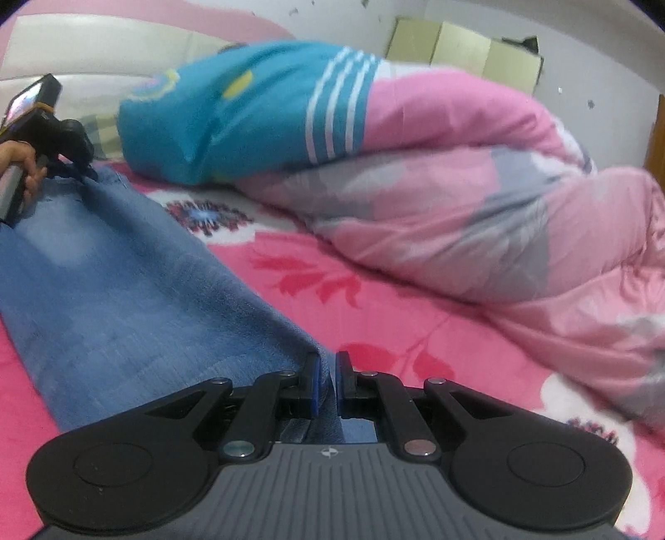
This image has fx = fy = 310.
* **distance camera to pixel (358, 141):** 364 mm
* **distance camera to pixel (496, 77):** 1434 mm
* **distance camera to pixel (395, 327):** 311 mm
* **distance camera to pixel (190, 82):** 381 mm
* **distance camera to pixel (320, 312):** 301 mm
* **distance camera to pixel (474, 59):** 1442 mm
